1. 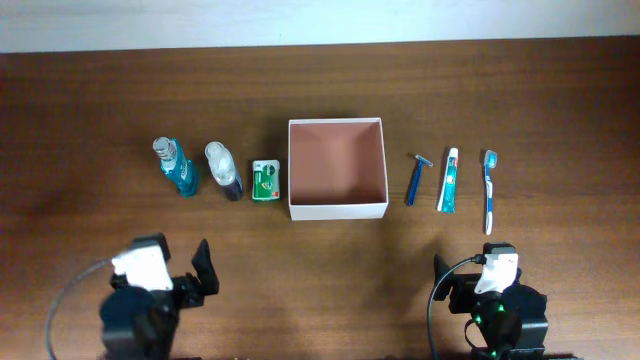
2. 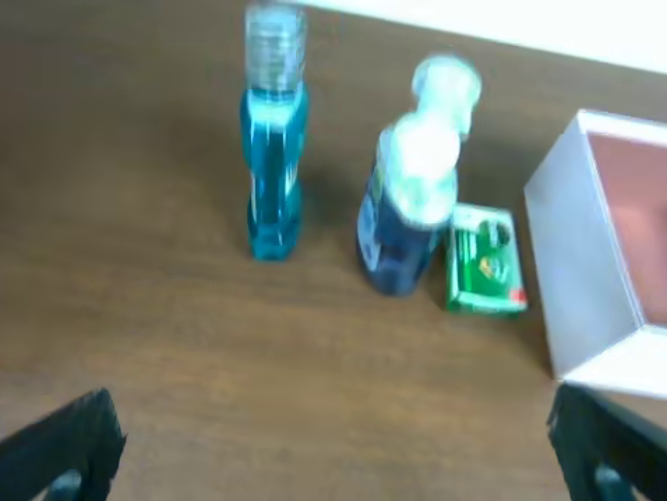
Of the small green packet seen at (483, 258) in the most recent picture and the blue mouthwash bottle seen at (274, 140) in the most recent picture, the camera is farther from the small green packet.
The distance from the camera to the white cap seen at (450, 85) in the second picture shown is ten inches.
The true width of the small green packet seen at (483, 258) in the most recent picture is two inches.
